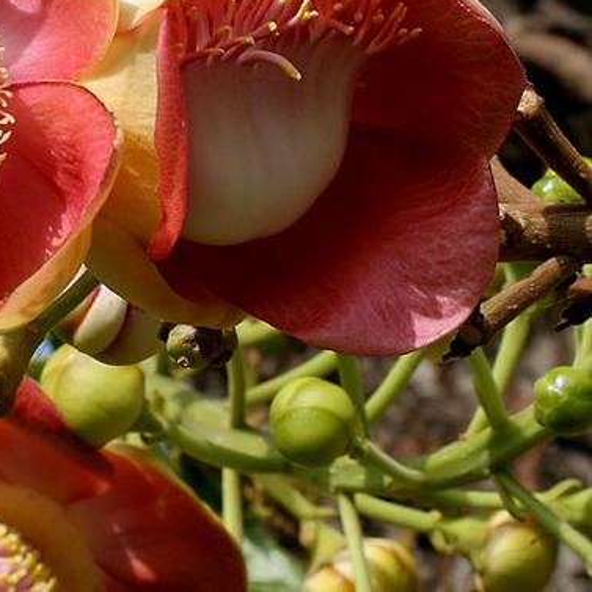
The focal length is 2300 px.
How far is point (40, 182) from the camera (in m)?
0.319
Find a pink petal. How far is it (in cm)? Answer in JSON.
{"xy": [368, 252], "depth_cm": 31.9}
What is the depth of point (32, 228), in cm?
31.5
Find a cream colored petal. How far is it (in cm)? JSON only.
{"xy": [134, 124], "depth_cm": 30.8}
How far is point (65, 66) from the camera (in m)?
0.324
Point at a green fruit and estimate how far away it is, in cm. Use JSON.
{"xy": [311, 421], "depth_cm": 36.7}
